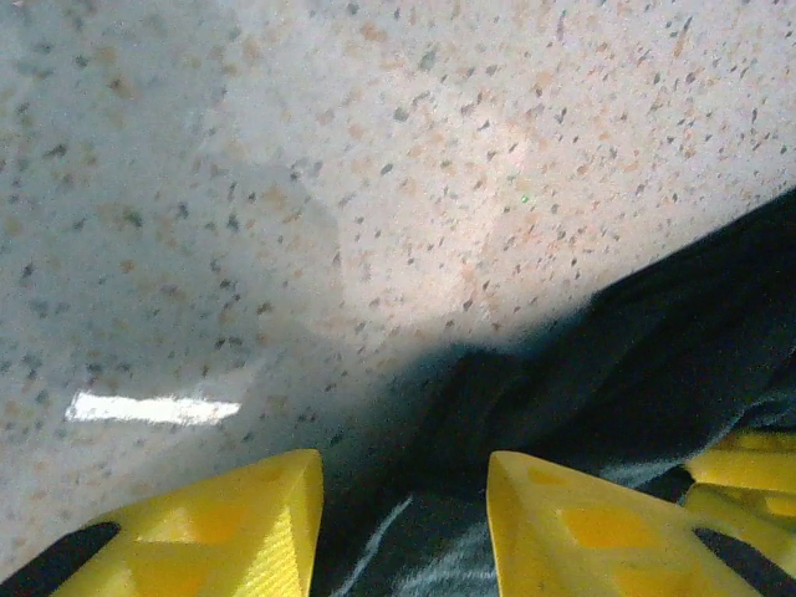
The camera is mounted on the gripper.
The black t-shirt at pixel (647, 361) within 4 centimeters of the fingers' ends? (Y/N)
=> N.
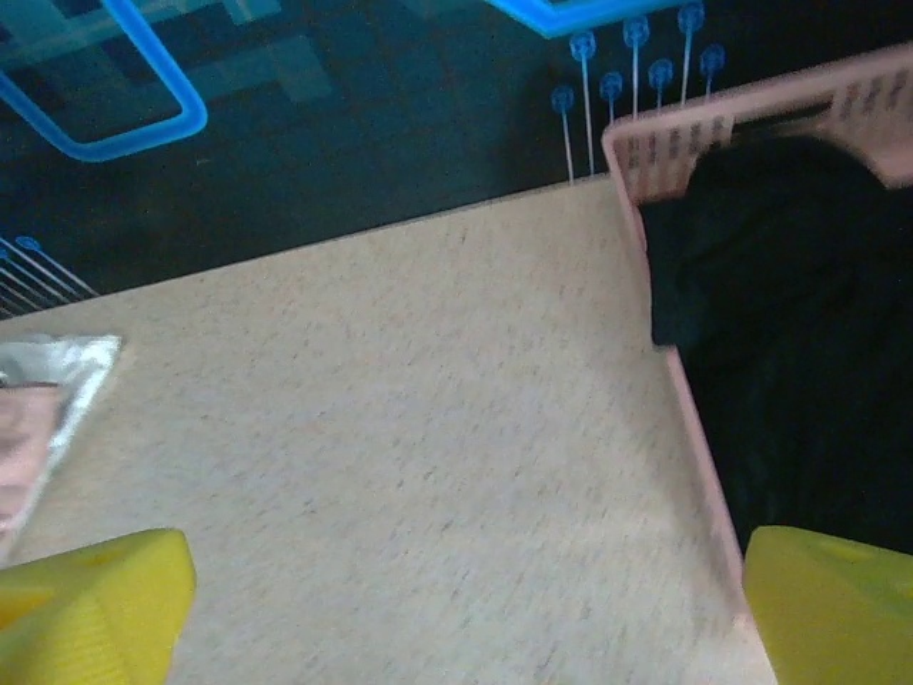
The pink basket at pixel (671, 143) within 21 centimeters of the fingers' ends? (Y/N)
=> N.
